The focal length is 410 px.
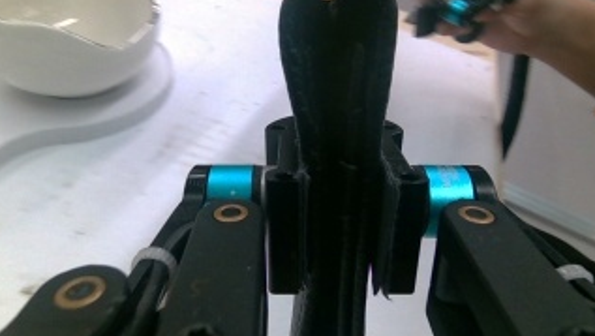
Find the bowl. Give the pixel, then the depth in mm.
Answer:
[57, 10], 327 mm

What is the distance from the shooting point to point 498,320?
56mm

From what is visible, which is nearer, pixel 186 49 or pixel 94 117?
pixel 94 117

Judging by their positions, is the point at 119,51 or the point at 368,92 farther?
the point at 119,51

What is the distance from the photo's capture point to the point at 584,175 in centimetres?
160.6

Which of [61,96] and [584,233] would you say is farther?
[584,233]

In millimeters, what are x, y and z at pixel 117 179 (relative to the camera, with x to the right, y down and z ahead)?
(-126, 8, 285)

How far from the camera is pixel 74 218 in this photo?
0.843ft

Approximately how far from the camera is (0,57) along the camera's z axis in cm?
25.5

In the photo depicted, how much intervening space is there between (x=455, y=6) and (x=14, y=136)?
1.043ft

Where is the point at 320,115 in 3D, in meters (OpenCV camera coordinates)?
(0.005, -0.011, 0.086)

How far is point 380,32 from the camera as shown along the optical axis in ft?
0.258

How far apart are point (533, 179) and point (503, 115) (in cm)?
127.9

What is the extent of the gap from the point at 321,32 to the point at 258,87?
0.322m

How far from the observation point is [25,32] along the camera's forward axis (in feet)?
0.791

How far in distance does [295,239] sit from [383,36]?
4.5 centimetres

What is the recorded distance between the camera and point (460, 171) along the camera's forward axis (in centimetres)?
8.9

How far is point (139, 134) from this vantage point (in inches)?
12.55
